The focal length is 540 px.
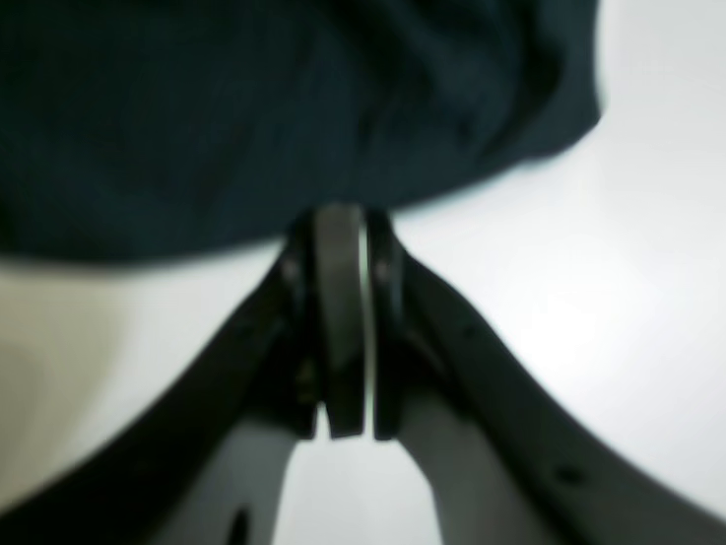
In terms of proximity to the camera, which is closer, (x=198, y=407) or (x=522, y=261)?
(x=198, y=407)

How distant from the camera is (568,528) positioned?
0.162ft

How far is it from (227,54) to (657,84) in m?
0.184

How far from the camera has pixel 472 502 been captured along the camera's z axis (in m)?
0.069

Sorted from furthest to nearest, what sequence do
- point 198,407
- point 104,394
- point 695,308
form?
point 695,308 > point 104,394 > point 198,407

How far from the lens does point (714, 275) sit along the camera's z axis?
231mm

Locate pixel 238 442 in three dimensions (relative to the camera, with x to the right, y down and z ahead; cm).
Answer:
(-1.5, 2.1, 6.5)

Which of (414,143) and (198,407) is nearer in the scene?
(198,407)

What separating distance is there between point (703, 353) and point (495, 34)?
154 mm

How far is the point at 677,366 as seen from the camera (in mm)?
218

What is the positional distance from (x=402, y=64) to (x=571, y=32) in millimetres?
71

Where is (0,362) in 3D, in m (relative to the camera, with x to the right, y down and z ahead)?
(-0.106, 0.026, 0.156)

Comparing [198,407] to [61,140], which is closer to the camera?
[198,407]

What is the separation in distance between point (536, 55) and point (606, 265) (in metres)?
0.087

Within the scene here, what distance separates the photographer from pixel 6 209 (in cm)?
16.2

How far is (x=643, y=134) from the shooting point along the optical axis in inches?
9.20

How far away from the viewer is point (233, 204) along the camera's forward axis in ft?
0.601

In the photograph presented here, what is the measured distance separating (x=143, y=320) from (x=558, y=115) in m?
0.164

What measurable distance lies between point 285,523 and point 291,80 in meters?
0.150

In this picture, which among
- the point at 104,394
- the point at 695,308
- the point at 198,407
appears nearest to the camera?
the point at 198,407

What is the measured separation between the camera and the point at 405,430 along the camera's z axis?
95mm

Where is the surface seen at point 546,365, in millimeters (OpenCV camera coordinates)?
(69, 35, 202)

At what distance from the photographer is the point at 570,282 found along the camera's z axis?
0.212 meters
